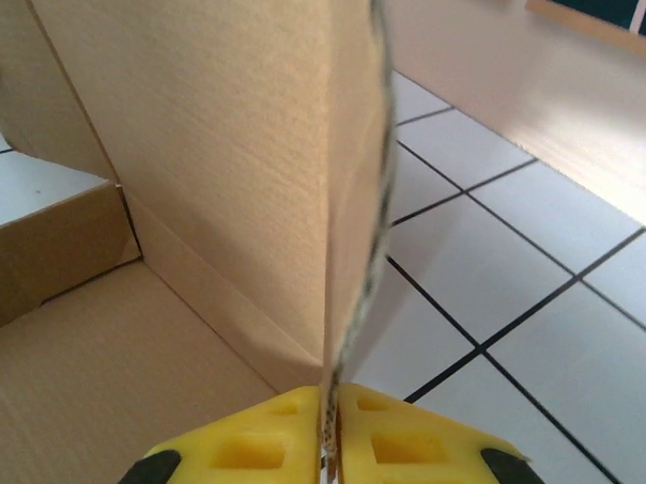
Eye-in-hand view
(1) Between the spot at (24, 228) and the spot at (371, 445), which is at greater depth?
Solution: spot at (24, 228)
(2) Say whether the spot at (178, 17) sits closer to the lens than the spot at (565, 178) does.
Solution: yes
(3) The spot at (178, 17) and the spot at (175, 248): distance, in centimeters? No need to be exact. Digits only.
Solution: 12
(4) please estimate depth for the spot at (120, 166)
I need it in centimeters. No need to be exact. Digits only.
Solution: 19
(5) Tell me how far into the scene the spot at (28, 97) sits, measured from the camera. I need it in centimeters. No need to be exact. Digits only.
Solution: 18
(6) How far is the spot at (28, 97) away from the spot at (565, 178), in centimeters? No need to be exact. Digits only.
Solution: 38
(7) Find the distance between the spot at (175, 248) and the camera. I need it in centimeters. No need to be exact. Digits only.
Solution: 19
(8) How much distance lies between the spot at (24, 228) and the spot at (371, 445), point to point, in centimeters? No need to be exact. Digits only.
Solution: 20
